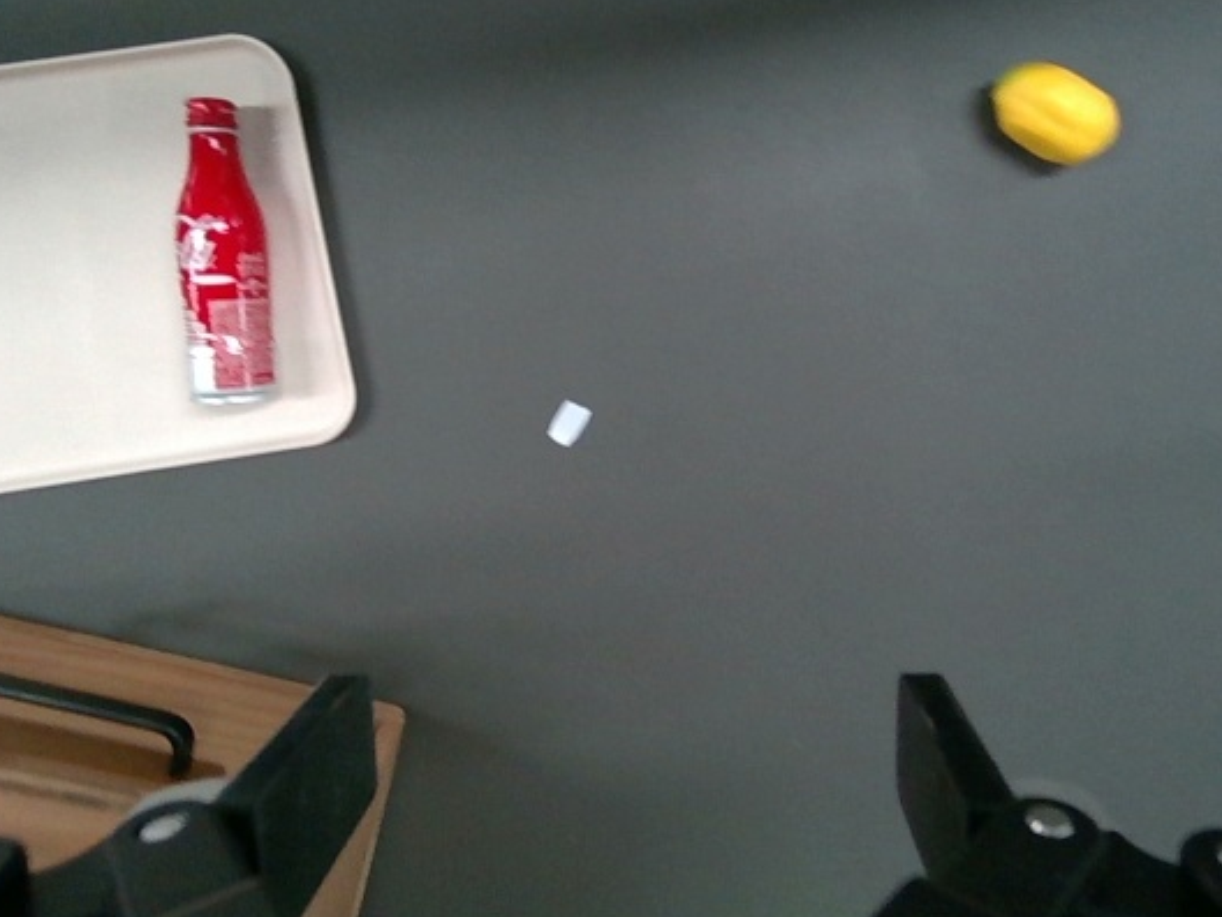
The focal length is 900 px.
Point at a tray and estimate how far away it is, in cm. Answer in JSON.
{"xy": [47, 174], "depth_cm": 57.7}
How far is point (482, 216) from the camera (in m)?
0.60
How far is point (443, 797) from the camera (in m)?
0.64
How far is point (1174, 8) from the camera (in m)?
0.61
